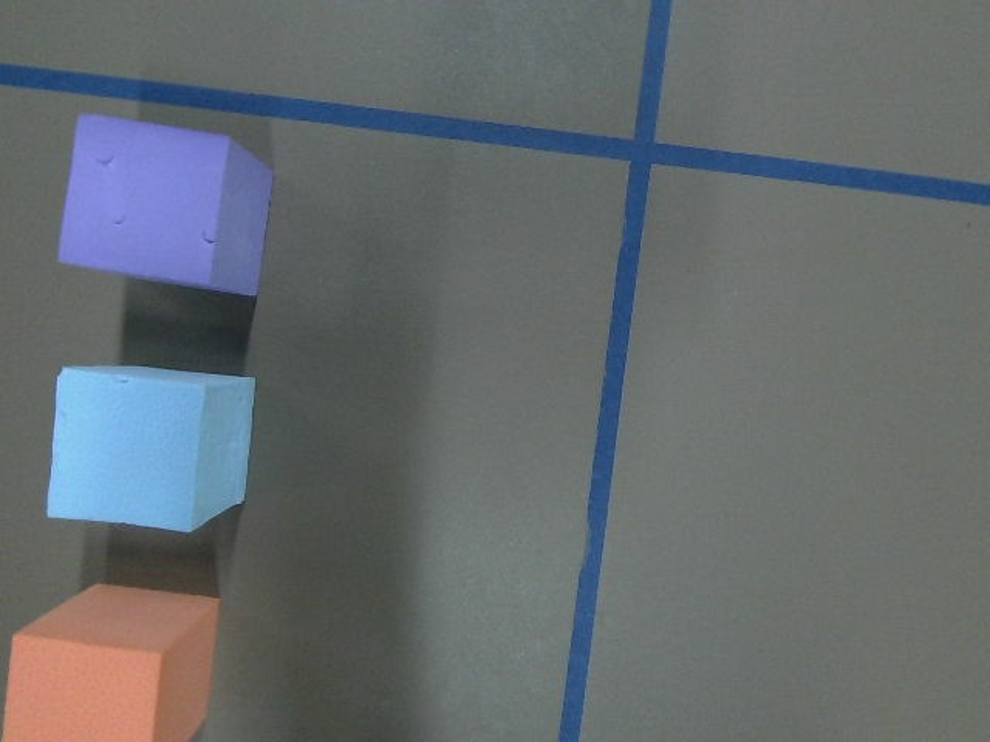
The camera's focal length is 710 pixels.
**Question:** If fog creeps into the image from the bottom edge, which of the blue block located at (152,441) or the purple block located at (166,201) is swallowed first?
**Answer:** The blue block

**Question:** Sweeping upward from the bottom border of the picture, would the orange block located at (115,665) be reached before the purple block located at (166,201)?
**Answer:** Yes

**Question:** Suppose the blue block located at (152,441) gets nudged to the right in the picture; would it end up more centred?
**Answer:** Yes

**Question:** With image rows numbered from the top starting at zero, is the row number of the blue block located at (152,441) smaller than that of the orange block located at (115,665)?
**Answer:** Yes

